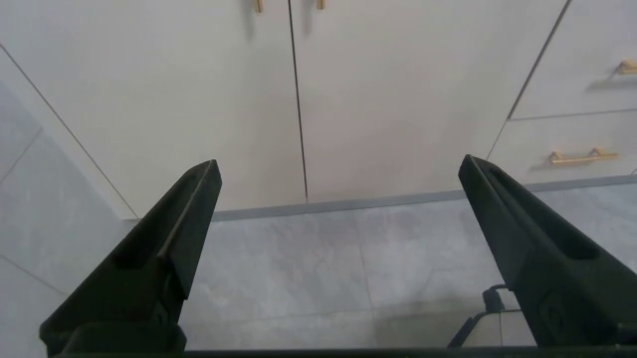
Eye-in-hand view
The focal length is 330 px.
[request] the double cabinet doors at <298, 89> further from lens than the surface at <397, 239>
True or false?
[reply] false
